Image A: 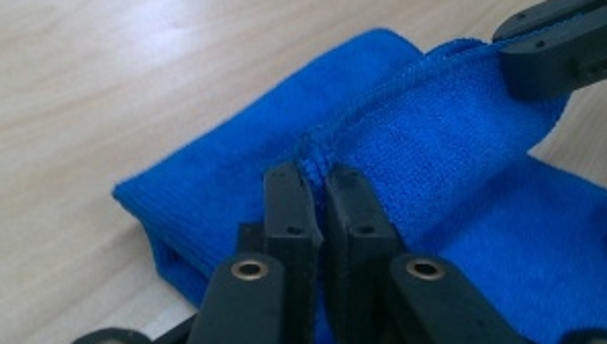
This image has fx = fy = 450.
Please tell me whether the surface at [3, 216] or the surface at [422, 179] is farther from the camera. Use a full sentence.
Of the surface at [3, 216] and the surface at [422, 179], the more remote from the camera is the surface at [3, 216].
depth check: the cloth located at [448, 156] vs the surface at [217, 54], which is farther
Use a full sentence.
Of the two, the cloth located at [448, 156] and the surface at [217, 54], the farther is the surface at [217, 54].
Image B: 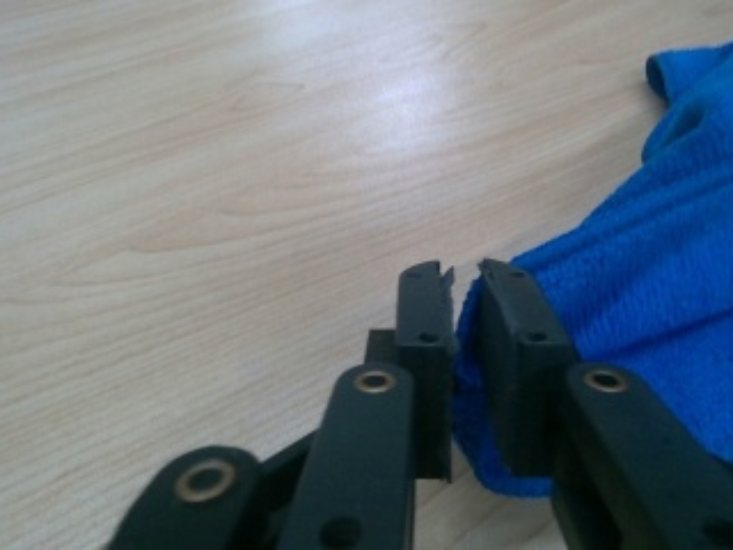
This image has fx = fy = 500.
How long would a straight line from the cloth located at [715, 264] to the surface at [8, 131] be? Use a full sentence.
The 3D distance between the cloth located at [715, 264] and the surface at [8, 131] comes to 24.3 centimetres.
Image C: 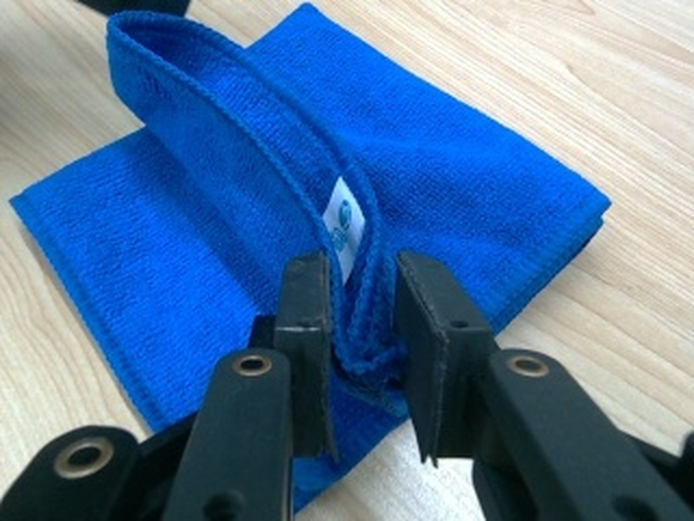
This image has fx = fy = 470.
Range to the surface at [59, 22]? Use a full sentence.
Judging by eye, the surface at [59, 22] is 23.8 centimetres from the camera.
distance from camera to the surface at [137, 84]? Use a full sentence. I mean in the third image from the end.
The picture puts the surface at [137, 84] at a depth of 20.4 centimetres.
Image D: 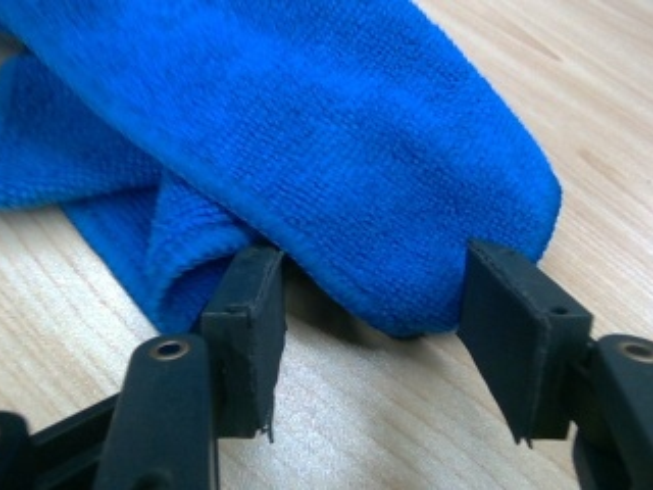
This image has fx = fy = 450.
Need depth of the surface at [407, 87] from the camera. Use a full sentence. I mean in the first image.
The distance from the camera to the surface at [407, 87] comes out to 12.5 centimetres.
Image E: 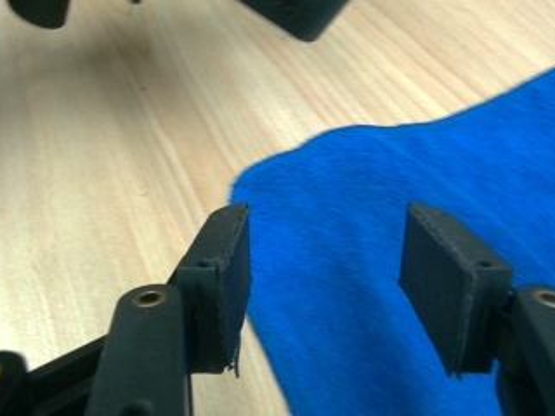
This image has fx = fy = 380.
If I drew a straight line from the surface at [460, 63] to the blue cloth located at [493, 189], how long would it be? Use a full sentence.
The vector from the surface at [460, 63] to the blue cloth located at [493, 189] has a length of 8.0 centimetres.
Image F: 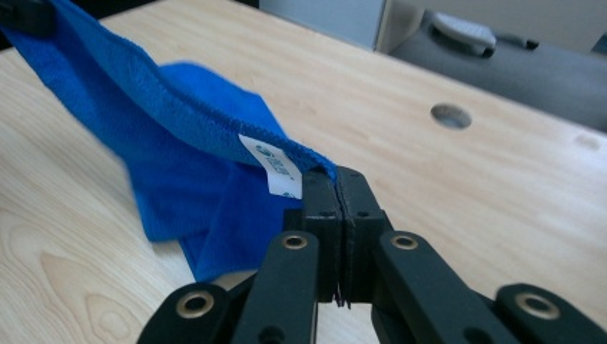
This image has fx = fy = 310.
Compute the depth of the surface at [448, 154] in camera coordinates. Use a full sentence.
Measured from the camera, the surface at [448, 154] is 33.9 centimetres away.
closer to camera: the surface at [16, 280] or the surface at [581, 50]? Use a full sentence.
Of the two, the surface at [16, 280] and the surface at [581, 50], the one nearest the camera is the surface at [16, 280].
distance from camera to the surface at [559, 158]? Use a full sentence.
The scene depth at the surface at [559, 158] is 34.4 centimetres.
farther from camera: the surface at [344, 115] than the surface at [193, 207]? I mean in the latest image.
Yes.
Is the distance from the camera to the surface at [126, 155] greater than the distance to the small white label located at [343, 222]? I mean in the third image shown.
Yes.
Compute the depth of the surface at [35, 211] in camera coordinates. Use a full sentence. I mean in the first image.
The surface at [35, 211] is at a depth of 15.7 centimetres.
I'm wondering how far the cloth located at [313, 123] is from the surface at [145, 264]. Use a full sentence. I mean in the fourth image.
In the real scene, the surface at [145, 264] and the cloth located at [313, 123] are separated by 5.2 centimetres, point to point.
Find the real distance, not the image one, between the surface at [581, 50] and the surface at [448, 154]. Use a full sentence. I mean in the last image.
The actual distance between the surface at [581, 50] and the surface at [448, 154] is close to 132.1 centimetres.
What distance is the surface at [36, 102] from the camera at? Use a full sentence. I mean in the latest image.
Measured from the camera, the surface at [36, 102] is 36.2 centimetres away.
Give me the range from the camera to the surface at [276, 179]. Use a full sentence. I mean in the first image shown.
The camera is separated from the surface at [276, 179] by 9.7 centimetres.
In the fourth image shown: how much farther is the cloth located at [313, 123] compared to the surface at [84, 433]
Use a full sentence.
The front-to-back separation from the surface at [84, 433] back to the cloth located at [313, 123] is 5.3 centimetres.
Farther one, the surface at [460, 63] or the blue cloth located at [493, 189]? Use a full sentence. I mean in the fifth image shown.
Of the surface at [460, 63] and the blue cloth located at [493, 189], the more remote from the camera is the surface at [460, 63].
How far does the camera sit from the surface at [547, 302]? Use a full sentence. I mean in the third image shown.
In camera coordinates, the surface at [547, 302] has a depth of 16.2 centimetres.
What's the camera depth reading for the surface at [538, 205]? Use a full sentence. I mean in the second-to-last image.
The range from the camera to the surface at [538, 205] is 14.5 centimetres.
